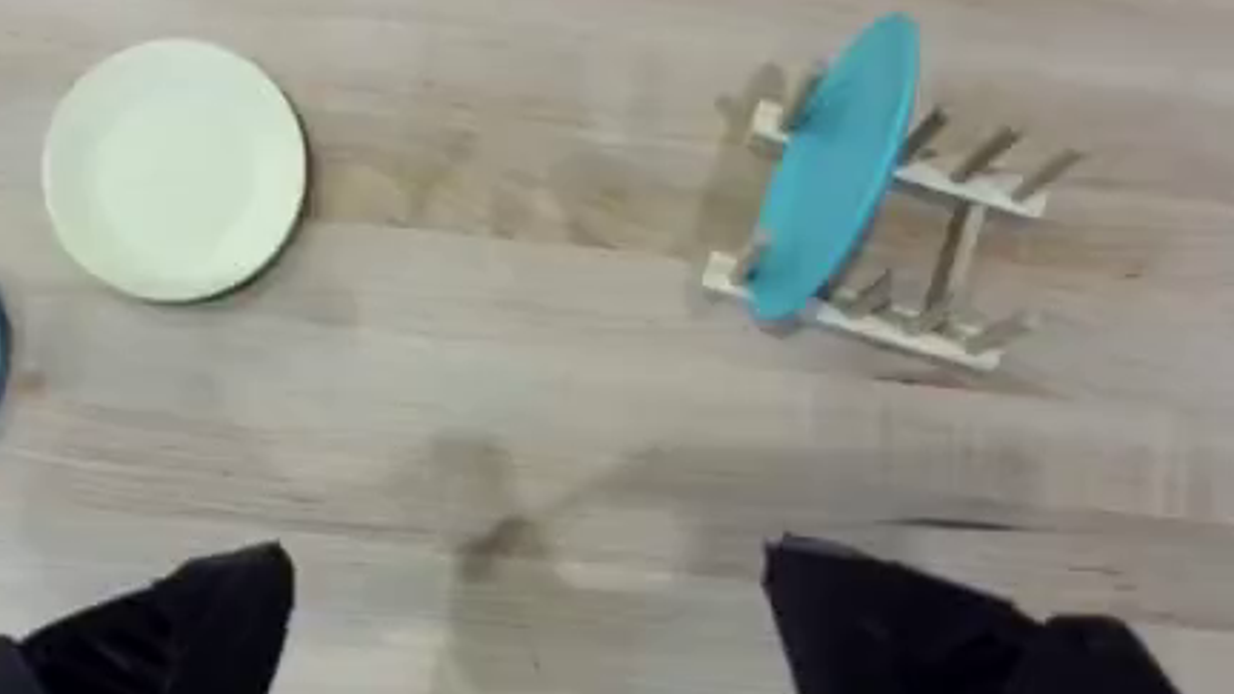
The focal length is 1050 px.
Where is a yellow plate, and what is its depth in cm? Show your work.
Position in the image: (175, 141)
Endpoints: (44, 171), (304, 171)
Span in pixels = 304 - 44 = 260 px
Physical span ~ 11.4 cm
Distance from the camera = focal length * physical span / span in pixels = 1050 * 11.4 / 260 = 46.0 cm
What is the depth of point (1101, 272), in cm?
44.8
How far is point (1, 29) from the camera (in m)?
0.464
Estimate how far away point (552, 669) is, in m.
0.448
